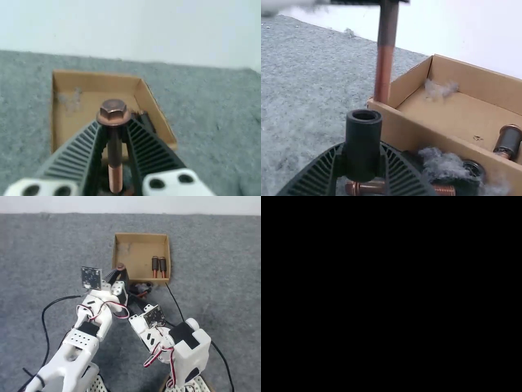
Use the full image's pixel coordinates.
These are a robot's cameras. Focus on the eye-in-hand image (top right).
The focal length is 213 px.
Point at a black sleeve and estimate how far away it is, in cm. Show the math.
Position in the image: (362, 138)
Endpoints: (360, 182), (364, 109)
Span in pixels = sqrt((364 - 360)^2 + (182 - 109)^2) = 73 px
Actual span ≈ 4.0 cm
Depth = focal length * actual span / span in pixels = 213 * 4.0 / 73 = 11.7 cm
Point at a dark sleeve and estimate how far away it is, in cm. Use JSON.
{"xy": [472, 169], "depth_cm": 14.7}
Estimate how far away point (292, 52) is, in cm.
39.9
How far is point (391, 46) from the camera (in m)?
0.12
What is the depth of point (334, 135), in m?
0.22
